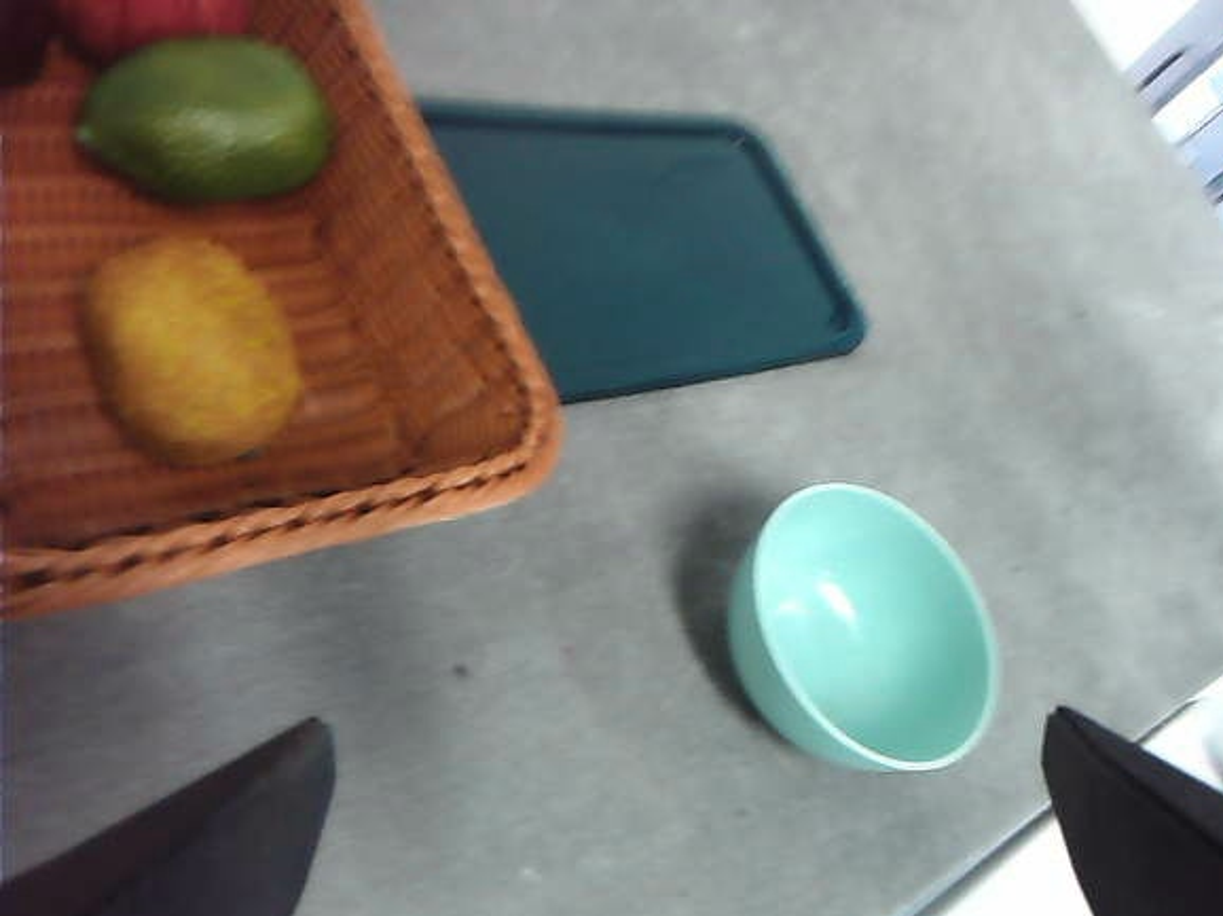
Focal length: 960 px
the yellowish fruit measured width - 58 mm
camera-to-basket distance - 342 mm
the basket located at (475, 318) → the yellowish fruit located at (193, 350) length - 91 mm
